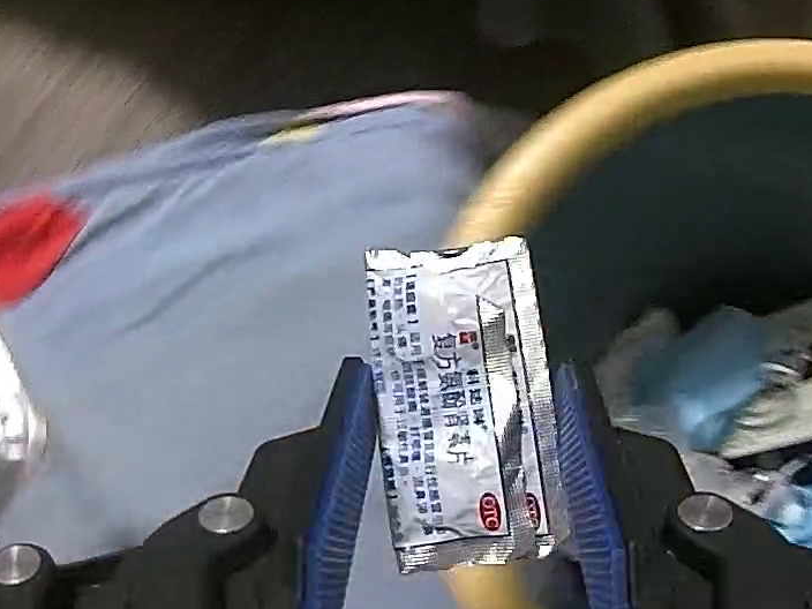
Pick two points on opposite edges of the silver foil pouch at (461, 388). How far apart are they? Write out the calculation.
Physical span ≈ 5.5 cm
Edge pixels: (445, 250), (482, 563)
Span in the image = √((482 - 445)² + (563 - 250)²) = 315 px
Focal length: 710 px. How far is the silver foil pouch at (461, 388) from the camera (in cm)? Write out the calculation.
Distance = focal length · physical span / span in the image = 710 · 5.5 / 315 = 12.4 cm
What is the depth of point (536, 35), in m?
0.47
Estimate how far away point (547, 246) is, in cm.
26.2
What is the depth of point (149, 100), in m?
0.72
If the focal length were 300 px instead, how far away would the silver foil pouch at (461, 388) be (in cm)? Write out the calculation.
Distance = focal length · physical span / span in the image = 300 · 5.5 / 315 = 5.2 cm
